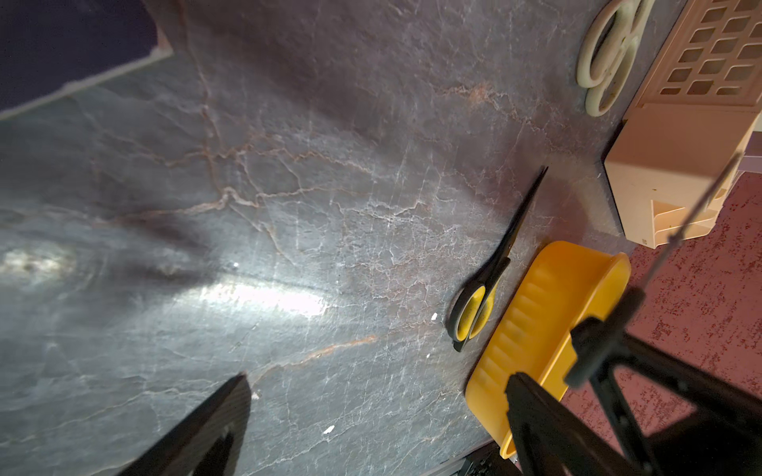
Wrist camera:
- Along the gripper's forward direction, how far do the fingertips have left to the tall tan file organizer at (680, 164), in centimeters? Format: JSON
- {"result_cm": 20.4}
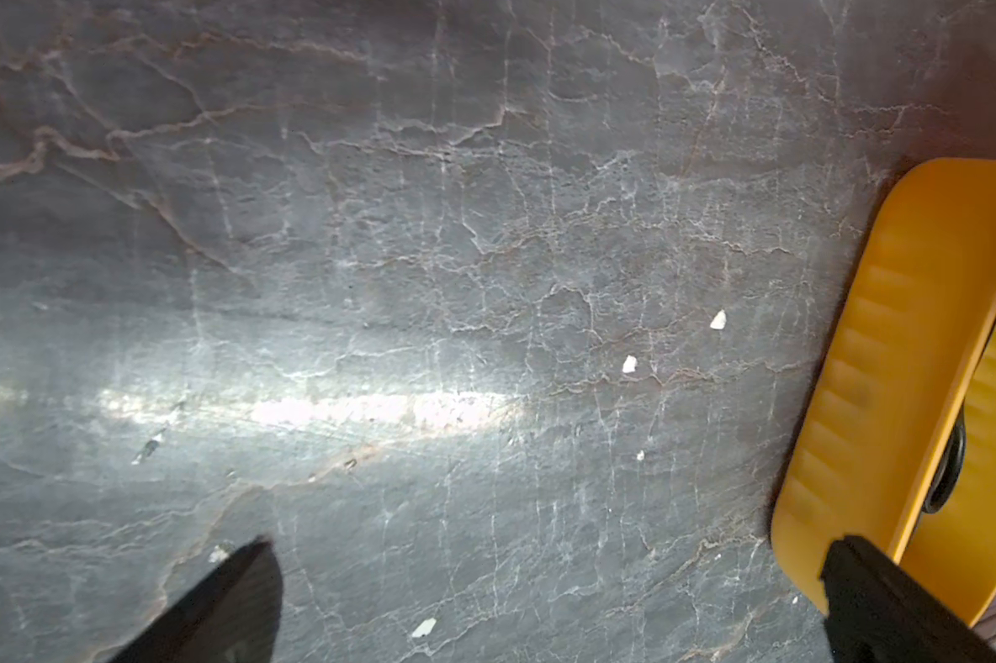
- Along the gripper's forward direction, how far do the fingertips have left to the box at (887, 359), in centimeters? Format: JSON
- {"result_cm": 14.5}
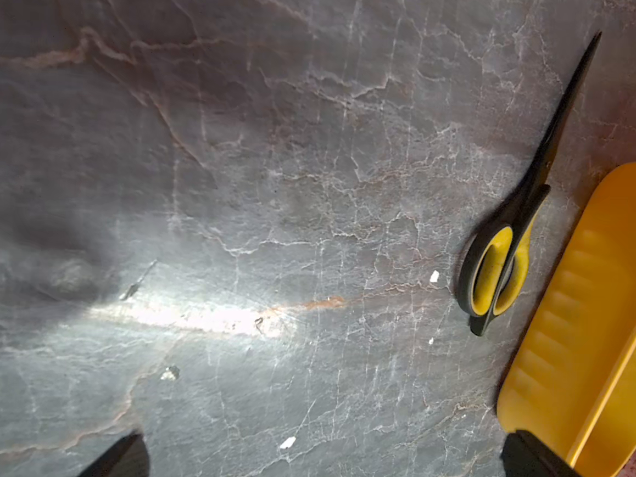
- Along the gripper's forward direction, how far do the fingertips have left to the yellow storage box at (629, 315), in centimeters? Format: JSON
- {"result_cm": 12.3}
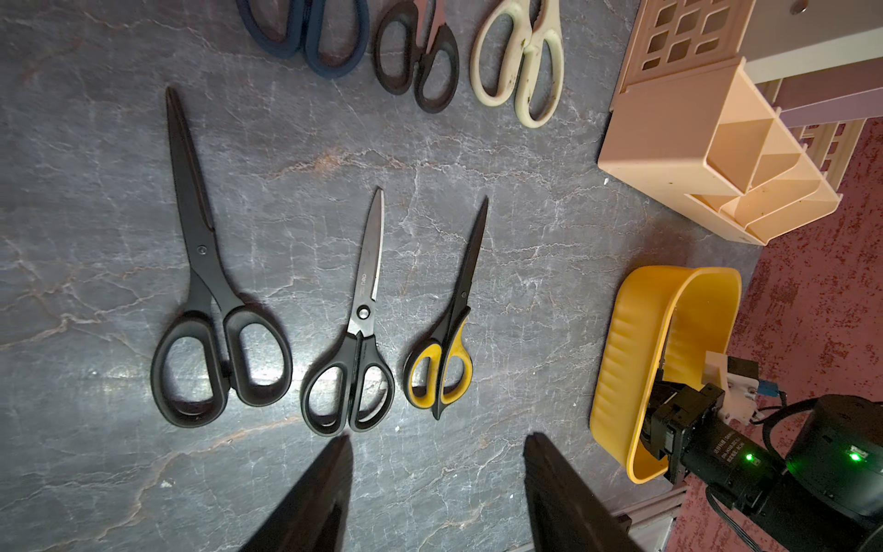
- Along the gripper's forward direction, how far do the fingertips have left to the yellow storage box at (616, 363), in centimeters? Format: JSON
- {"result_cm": 21.3}
